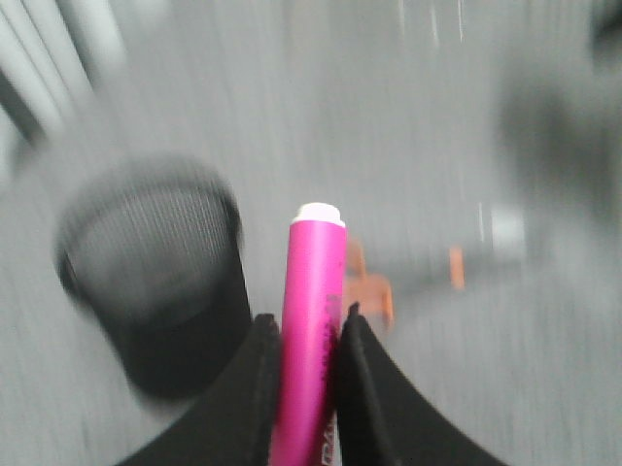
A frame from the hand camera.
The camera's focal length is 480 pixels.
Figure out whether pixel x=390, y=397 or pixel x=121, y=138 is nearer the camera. pixel x=390, y=397
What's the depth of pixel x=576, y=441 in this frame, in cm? It's roughly 25.9 cm from the lens.
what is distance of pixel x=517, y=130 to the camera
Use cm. It's roughly 44.5 cm from the lens.
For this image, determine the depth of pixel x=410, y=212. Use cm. Pixel x=410, y=212 sits about 37.7 cm away.
